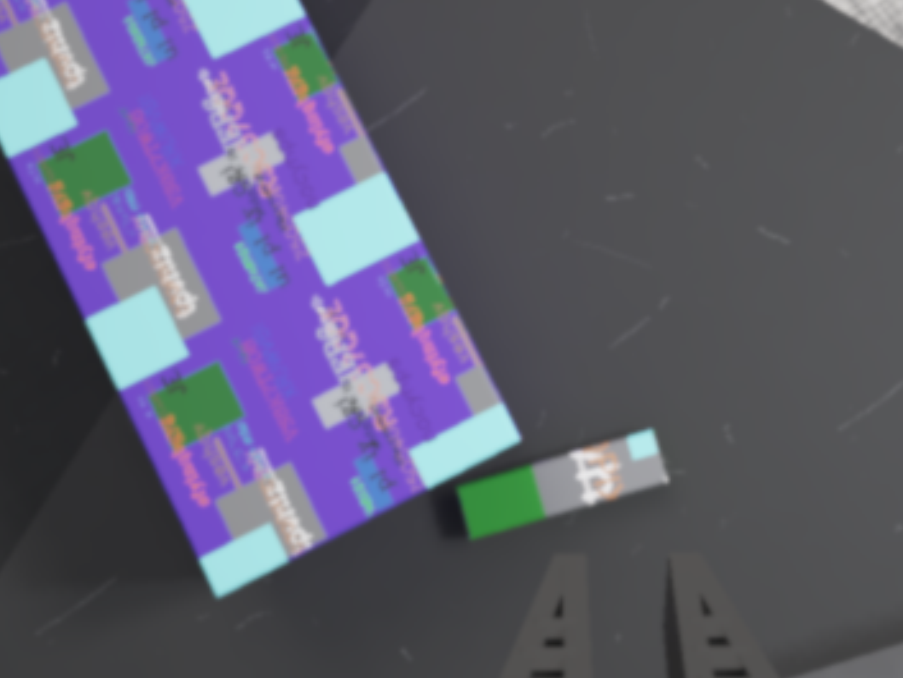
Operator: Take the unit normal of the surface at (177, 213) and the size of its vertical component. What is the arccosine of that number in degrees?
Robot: 0
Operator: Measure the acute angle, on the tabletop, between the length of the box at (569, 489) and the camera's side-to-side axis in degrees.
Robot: 15
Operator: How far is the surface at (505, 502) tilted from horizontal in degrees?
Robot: 0
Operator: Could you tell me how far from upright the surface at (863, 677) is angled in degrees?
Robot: 0
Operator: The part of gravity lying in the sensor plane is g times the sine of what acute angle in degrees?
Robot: 5
